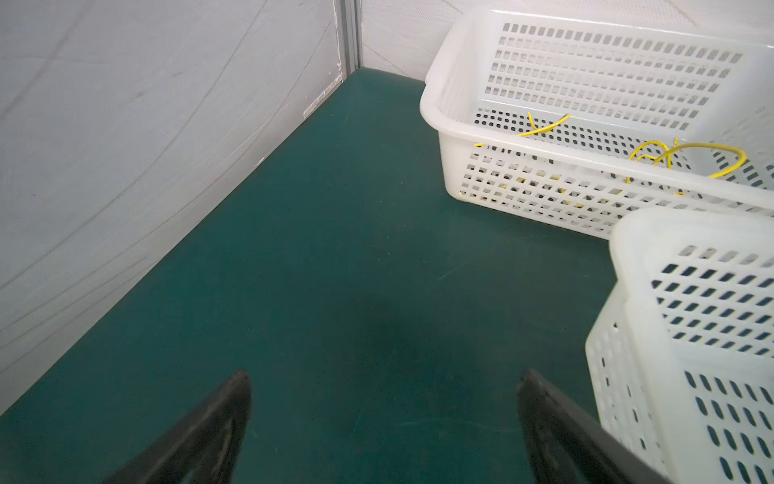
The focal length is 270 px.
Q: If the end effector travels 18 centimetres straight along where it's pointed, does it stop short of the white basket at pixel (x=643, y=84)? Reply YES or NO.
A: YES.
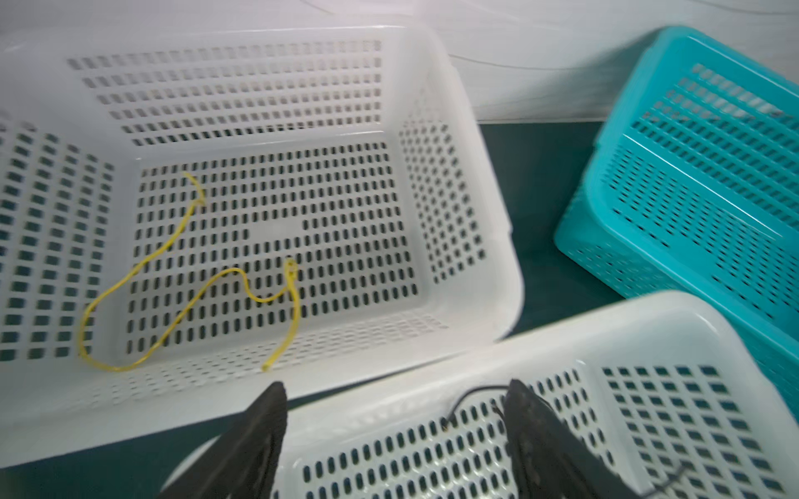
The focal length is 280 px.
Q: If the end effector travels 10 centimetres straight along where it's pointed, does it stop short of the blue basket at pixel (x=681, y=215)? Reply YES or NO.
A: YES.
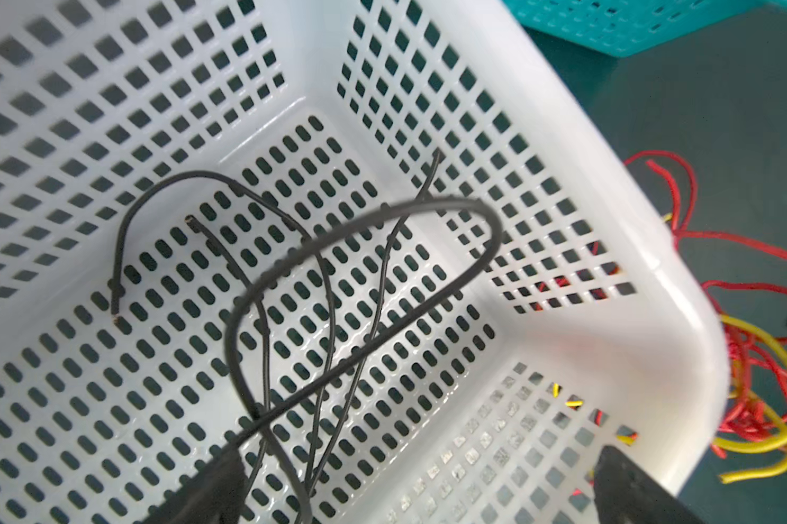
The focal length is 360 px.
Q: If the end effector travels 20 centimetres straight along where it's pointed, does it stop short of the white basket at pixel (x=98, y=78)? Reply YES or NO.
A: NO.
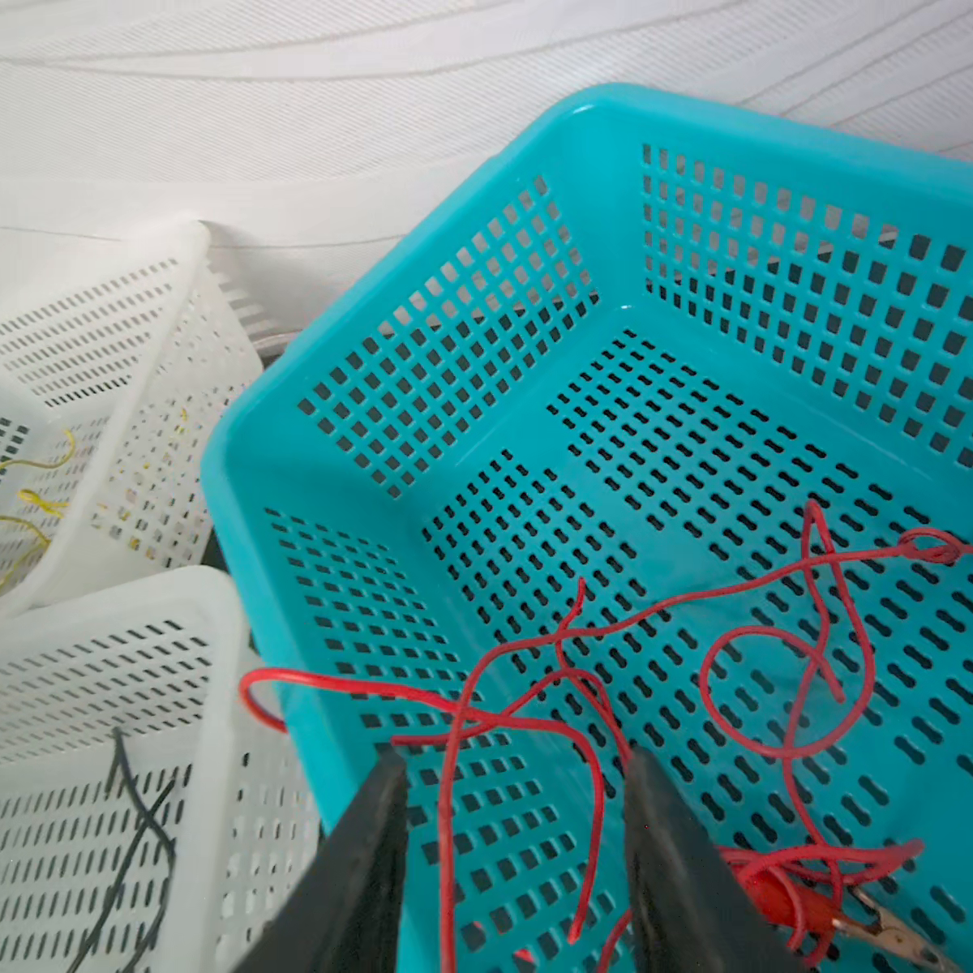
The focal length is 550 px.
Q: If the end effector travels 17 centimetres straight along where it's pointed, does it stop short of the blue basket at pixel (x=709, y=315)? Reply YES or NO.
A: YES.
